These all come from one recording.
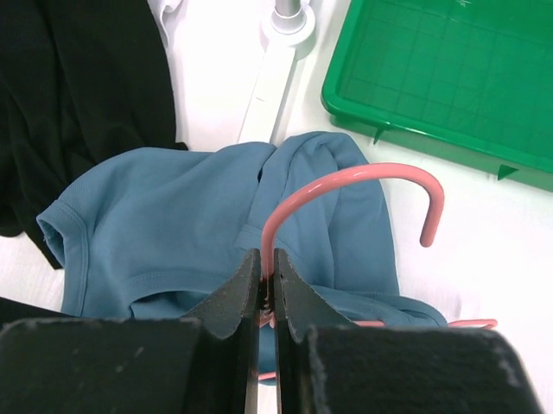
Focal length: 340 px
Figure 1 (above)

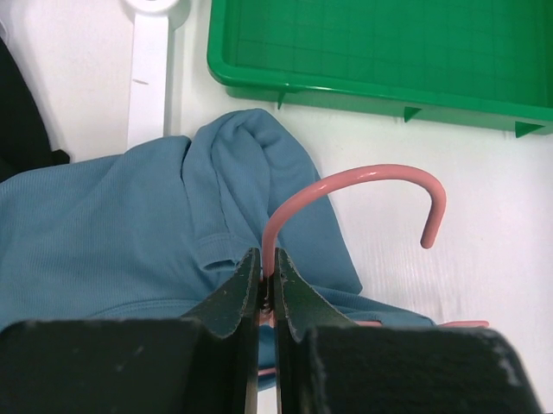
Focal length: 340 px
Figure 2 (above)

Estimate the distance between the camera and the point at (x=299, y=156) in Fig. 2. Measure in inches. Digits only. 11.4
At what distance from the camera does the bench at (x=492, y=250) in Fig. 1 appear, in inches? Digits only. 12.6
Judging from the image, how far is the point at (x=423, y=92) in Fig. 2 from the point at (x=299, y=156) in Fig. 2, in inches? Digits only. 4.5
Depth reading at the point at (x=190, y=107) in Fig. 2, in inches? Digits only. 12.1
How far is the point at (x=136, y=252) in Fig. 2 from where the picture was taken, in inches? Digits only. 9.6
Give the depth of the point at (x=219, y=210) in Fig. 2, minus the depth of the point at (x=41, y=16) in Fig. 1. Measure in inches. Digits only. -1.6
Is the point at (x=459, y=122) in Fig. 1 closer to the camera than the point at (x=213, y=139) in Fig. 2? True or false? false
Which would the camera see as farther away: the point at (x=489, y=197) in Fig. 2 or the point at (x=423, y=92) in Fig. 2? point at (x=489, y=197) in Fig. 2
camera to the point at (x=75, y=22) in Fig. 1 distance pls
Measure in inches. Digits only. 12.3
